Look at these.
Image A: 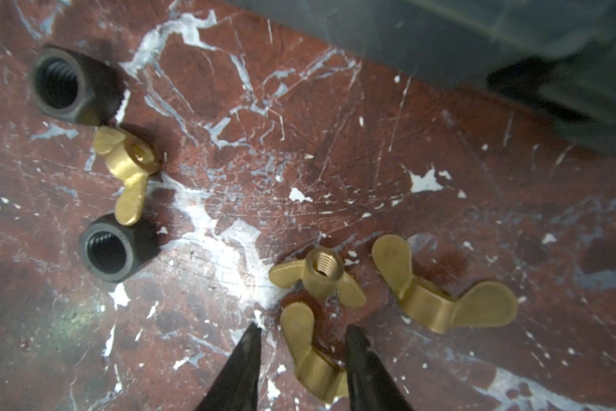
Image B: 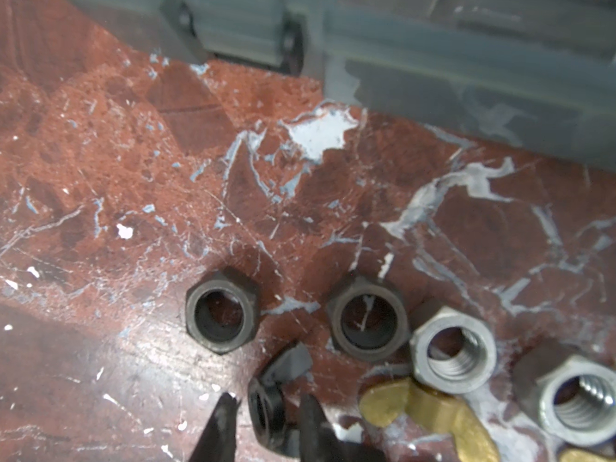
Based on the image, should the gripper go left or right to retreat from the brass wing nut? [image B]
left
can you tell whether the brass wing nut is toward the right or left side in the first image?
right
